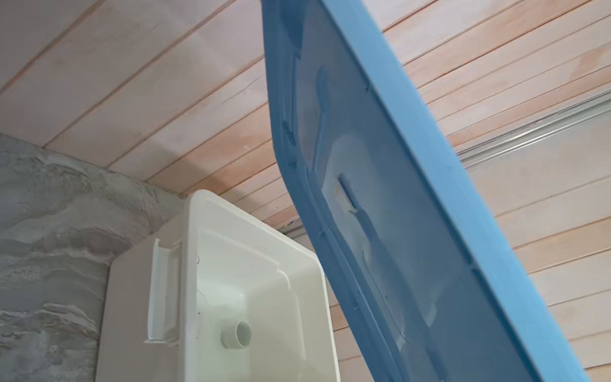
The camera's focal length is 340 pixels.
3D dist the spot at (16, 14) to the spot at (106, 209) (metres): 0.247
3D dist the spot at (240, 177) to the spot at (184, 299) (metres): 0.340
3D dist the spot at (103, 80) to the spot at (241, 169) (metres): 0.264
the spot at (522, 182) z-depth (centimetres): 70.8
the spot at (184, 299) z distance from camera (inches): 13.3
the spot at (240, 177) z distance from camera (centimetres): 65.6
